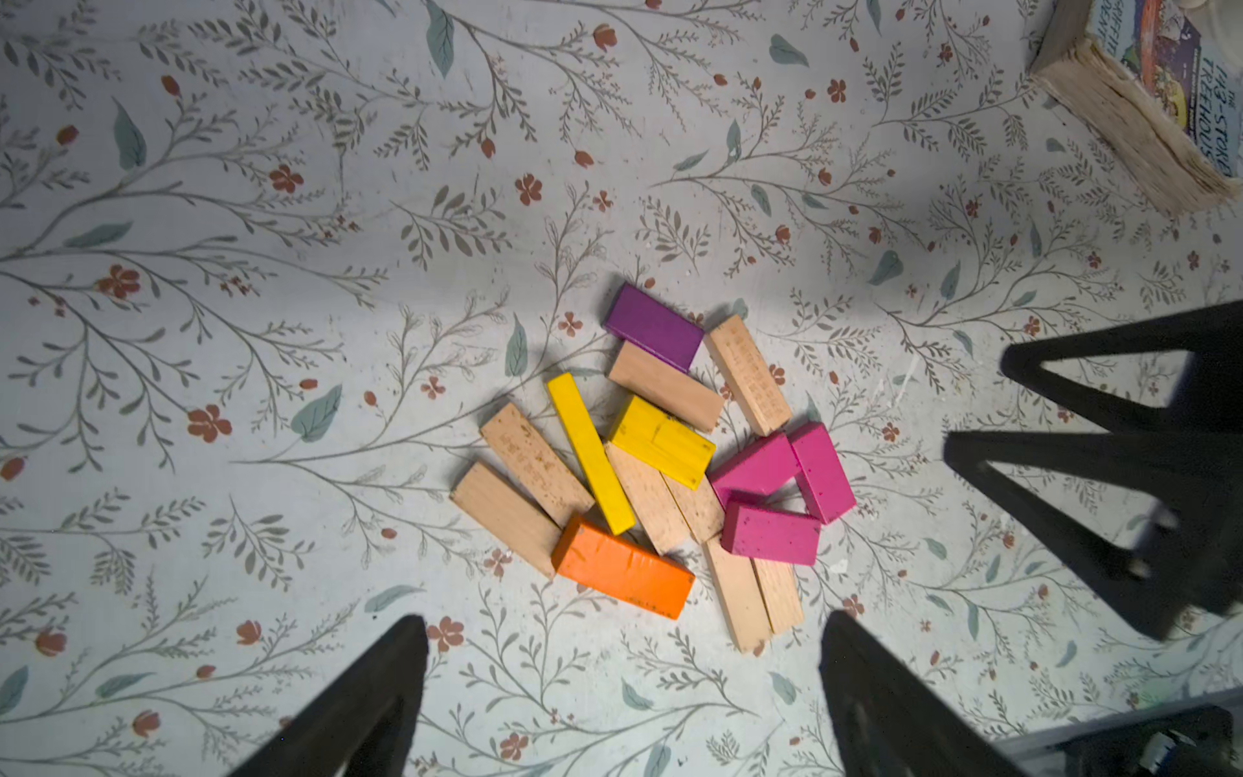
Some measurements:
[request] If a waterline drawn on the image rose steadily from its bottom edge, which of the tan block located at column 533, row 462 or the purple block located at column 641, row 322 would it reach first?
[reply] the tan block
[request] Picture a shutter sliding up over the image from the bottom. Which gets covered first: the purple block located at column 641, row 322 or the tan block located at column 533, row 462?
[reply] the tan block
